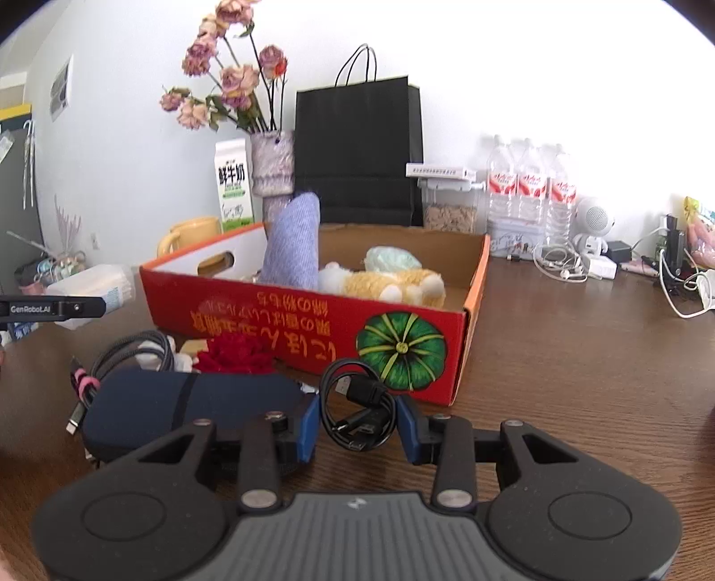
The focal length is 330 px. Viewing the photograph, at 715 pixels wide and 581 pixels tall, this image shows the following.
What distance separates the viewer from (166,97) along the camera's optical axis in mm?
565

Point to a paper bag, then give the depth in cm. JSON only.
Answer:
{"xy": [357, 151], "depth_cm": 57.5}

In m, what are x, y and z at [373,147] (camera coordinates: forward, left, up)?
(0.558, -0.028, 0.326)

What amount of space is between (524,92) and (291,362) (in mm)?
667

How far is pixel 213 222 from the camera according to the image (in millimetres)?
520

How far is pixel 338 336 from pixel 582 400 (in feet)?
0.615

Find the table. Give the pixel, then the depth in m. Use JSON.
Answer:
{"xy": [581, 357], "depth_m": 0.253}

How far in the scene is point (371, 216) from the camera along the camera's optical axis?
2.023 ft

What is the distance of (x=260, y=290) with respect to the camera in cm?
22.8

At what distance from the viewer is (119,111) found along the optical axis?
0.873m

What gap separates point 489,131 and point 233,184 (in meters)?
0.552

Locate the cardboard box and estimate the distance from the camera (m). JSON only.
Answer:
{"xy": [402, 339], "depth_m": 0.199}

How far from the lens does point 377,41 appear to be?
537 mm

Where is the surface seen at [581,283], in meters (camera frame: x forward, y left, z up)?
(0.422, -0.338, 0.059)

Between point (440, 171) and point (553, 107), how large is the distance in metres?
0.318

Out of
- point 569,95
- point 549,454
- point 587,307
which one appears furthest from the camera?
point 569,95

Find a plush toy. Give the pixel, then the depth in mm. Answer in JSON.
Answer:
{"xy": [393, 281], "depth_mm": 261}

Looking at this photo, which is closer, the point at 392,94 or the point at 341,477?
the point at 341,477

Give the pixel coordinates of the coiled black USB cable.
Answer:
[357, 410]

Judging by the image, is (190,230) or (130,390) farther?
(190,230)

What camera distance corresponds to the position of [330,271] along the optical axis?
307 millimetres

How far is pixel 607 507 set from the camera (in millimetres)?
43
